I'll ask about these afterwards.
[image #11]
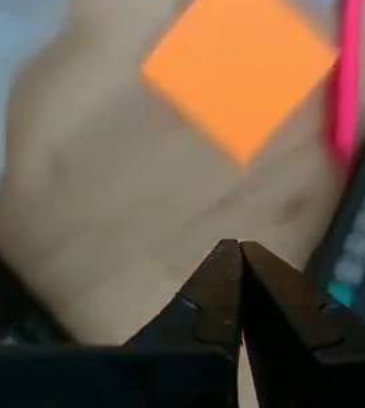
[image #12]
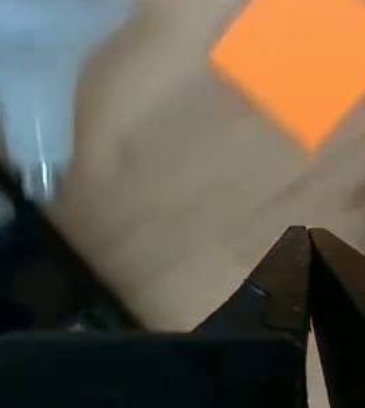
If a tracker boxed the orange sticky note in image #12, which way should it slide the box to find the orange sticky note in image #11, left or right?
left

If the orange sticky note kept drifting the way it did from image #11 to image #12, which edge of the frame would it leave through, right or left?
right

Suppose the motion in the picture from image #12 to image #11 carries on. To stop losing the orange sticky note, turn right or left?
left

